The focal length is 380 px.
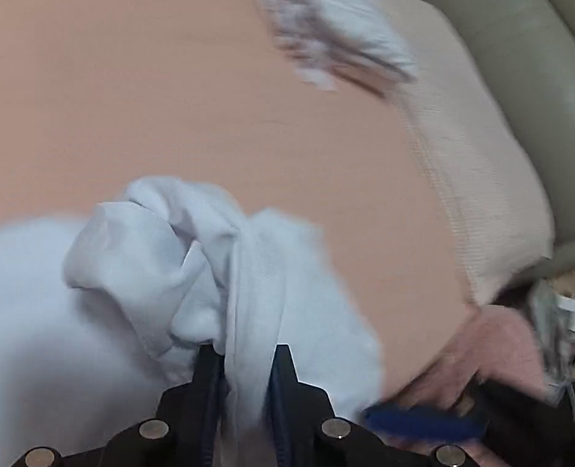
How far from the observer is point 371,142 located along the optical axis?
40.4 cm

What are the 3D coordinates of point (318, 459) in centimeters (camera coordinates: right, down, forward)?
(0.8, 4.8, 7.0)

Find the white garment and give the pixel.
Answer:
(18, 319)

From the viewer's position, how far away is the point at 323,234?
0.940 ft

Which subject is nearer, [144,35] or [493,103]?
[144,35]

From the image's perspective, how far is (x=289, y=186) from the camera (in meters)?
0.281

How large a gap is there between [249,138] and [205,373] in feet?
0.679

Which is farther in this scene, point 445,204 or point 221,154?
point 445,204

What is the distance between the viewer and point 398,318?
0.318 meters

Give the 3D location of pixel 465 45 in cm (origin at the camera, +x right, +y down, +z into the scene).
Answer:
(44.2, -45.8, 75.9)

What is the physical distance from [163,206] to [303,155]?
0.207 meters

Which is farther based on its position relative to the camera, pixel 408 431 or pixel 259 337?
pixel 408 431

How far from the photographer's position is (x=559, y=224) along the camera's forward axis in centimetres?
68.8

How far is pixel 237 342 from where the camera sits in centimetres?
10.1

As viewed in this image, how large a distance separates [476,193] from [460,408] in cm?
39.7

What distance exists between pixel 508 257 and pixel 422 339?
25.7cm

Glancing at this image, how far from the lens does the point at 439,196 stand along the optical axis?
1.522ft

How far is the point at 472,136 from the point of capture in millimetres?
536
